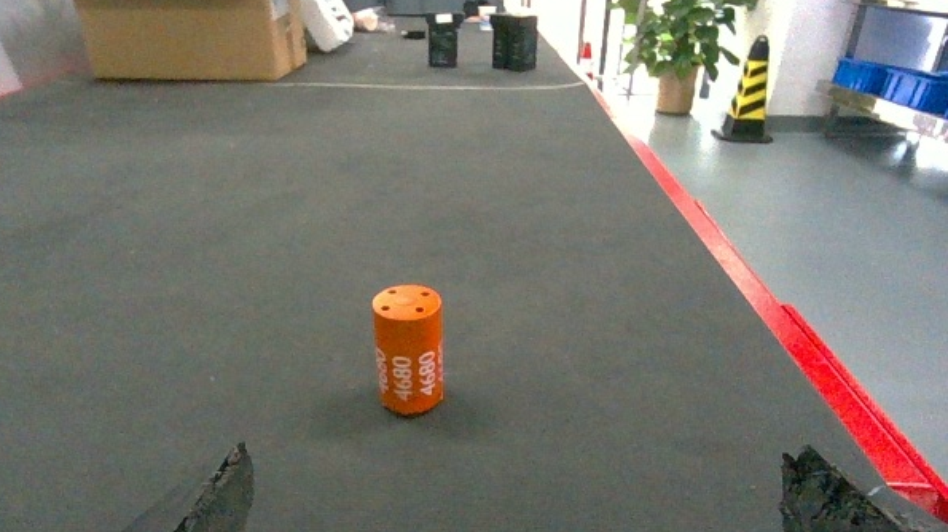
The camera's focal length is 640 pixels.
<question>Teleop check — nudging the hand 0.1 metres forward, would it still be short of the red border strip at x=907, y=472? Yes or no?</question>
<answer>yes</answer>
<question>What translation, sideways and vertical only, points the jaws at the red border strip at x=907, y=472?</question>
<answer>0.271 metres to the right and 0.218 metres down, roughly.</answer>
<question>How far ahead of the fingertips is the orange cap at x=408, y=311, measured along the gripper's pointing direction?</question>
<answer>About 0.266 metres along the axis.</answer>
<question>Is the orange cap at x=408, y=311 left or right of the gripper, and by how much?</question>
<answer>Around 0.037 metres to the left.</answer>
